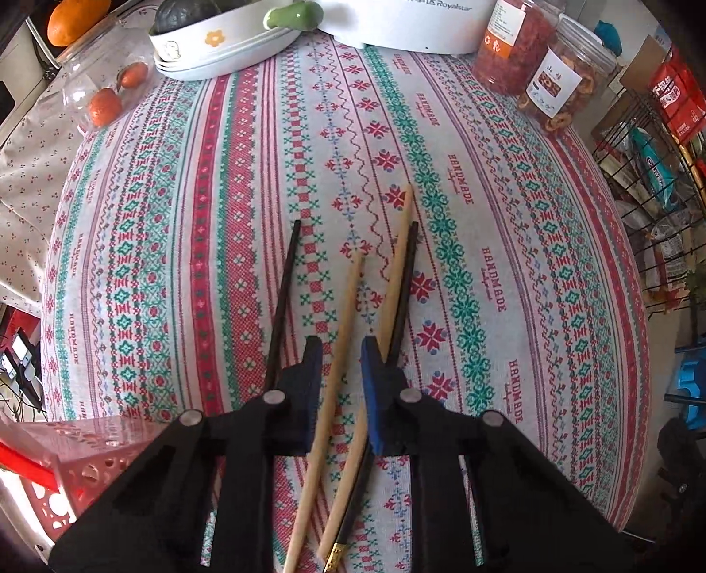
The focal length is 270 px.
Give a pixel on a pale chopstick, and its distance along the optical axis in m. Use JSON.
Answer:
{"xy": [335, 375], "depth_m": 0.131}

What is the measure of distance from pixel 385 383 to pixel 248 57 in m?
0.272

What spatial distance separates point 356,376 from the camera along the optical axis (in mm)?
134

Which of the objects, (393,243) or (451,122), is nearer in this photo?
(393,243)

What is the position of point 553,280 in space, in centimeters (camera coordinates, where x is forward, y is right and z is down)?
(14.9, 13.7, -0.3)

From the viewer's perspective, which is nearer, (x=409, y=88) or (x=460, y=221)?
(x=460, y=221)

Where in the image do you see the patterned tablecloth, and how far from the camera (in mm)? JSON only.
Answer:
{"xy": [486, 220], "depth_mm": 157}

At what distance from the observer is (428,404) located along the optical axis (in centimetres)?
7.8

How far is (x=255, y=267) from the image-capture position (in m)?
0.144

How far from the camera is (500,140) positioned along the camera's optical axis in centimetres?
17.4

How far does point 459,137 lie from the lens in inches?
6.75

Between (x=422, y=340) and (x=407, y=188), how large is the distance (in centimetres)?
9.1

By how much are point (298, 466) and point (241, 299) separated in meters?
0.098

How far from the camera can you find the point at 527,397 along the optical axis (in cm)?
13.1

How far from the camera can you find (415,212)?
0.156 m

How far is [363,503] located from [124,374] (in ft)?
0.553

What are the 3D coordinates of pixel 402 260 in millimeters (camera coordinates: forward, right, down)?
(146, 27, -14)

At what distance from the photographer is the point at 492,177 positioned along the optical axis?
0.541 feet

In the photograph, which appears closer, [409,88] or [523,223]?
[523,223]
